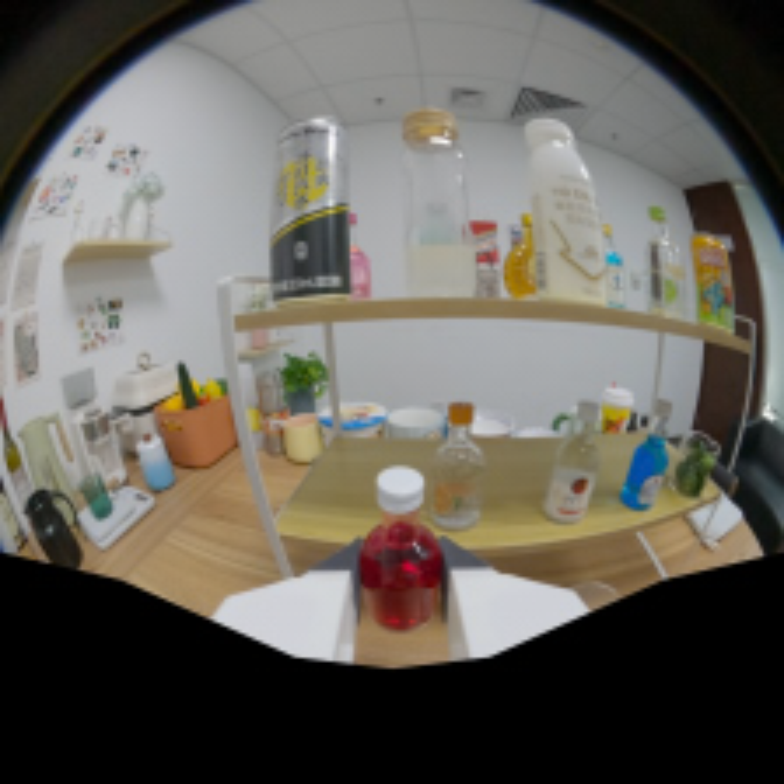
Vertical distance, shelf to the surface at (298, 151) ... 27.9 centimetres
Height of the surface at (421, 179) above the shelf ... 24.8 centimetres
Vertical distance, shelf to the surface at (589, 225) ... 22.4 centimetres
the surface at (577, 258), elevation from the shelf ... 19.9 centimetres
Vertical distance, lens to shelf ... 16.6 centimetres
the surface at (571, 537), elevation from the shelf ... 0.0 centimetres
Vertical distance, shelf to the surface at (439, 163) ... 26.0 centimetres
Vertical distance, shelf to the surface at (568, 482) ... 4.3 centimetres
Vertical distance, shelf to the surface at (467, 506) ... 2.6 centimetres
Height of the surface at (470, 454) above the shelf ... 6.6 centimetres
